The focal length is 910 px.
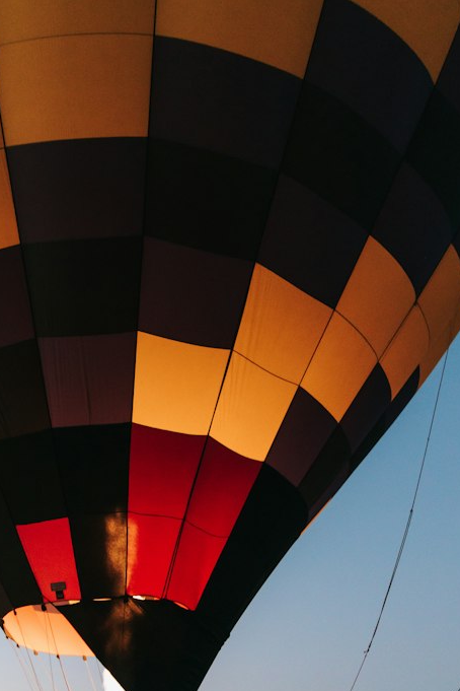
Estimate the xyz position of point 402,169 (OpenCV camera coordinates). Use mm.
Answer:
(1522, -1557, 8392)

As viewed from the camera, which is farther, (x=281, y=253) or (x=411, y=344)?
(x=411, y=344)

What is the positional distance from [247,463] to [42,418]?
181 centimetres

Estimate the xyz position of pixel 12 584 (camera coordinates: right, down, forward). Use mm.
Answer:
(-1896, 2089, 7672)

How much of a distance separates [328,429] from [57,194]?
3258 millimetres

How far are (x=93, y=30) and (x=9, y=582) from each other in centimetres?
464

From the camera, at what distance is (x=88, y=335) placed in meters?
7.44

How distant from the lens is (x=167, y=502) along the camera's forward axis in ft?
24.8

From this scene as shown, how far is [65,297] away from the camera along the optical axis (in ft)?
24.2

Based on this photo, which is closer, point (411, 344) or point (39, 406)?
point (39, 406)

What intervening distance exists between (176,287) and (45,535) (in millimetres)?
2359

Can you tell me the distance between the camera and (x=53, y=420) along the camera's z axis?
292 inches

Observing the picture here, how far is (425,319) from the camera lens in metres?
9.43

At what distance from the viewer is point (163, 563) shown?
7.57 meters

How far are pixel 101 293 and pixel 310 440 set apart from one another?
2.35 metres

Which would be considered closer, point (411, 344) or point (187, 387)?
point (187, 387)

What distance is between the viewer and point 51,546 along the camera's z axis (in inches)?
295

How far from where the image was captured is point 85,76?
717 centimetres

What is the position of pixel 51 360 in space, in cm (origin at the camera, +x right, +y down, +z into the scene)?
(-149, 13, 741)

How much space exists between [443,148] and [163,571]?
15.1 feet

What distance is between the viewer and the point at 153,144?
738 cm
